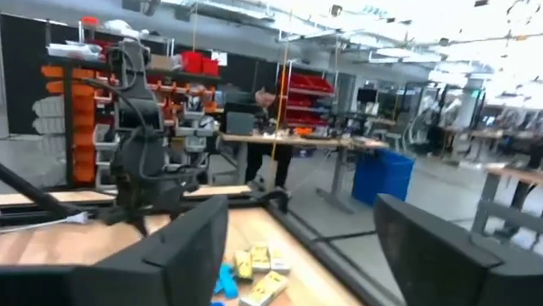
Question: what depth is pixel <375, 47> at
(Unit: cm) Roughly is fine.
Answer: Maybe 585 cm.

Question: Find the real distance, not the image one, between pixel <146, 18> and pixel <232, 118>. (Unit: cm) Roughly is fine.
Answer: roughly 361 cm

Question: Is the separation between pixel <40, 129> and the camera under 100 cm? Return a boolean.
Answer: False

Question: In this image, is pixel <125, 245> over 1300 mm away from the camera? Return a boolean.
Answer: False

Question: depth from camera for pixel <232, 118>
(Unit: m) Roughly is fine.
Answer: 2.52 m from the camera.

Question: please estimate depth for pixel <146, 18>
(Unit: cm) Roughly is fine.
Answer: 496 cm or so.

